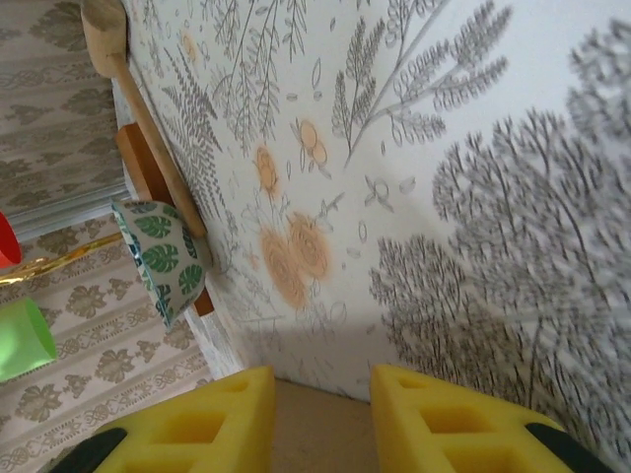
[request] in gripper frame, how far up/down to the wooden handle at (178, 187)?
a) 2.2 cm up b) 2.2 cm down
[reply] b
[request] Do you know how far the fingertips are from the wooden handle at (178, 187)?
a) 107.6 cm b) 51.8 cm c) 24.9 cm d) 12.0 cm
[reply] c
